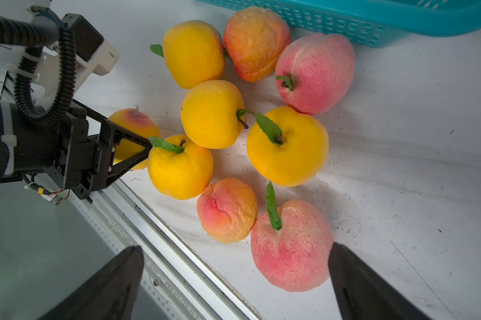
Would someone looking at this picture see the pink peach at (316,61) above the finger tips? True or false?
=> True.
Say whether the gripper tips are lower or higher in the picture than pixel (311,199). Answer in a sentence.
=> In the picture, the gripper tips appear lower than pixel (311,199).
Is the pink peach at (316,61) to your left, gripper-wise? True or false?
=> false
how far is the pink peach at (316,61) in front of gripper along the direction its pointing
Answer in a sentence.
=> The forward distance from the fingertips along the tool axis to the pink peach at (316,61) is 0.118 metres.
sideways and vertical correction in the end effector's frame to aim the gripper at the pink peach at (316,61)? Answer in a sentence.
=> In gripper coordinates, pointing the fingers straight at the pink peach at (316,61) calls for a shift of 0.068 metres to the right and 0.074 metres up.
